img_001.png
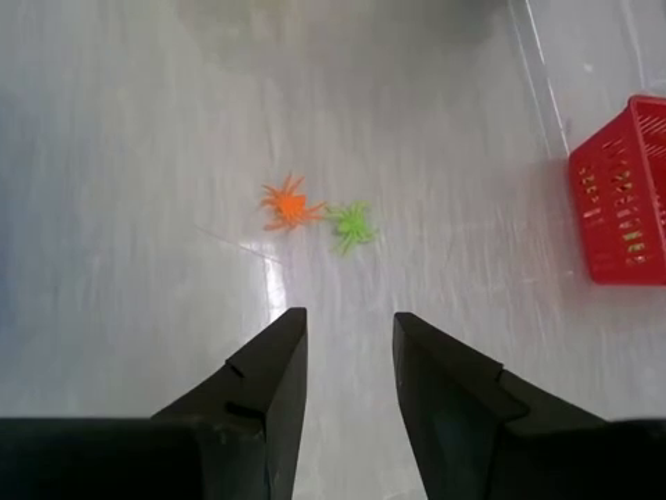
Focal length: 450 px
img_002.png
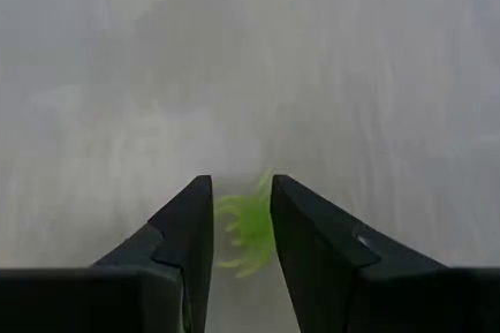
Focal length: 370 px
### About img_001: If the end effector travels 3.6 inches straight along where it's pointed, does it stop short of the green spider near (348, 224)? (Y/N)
Y

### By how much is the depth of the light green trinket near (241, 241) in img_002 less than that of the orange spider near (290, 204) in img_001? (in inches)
4.7 inches

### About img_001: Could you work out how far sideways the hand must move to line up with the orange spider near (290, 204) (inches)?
0.9 inches left

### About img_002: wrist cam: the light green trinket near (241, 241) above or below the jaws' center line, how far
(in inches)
0.6 inches down

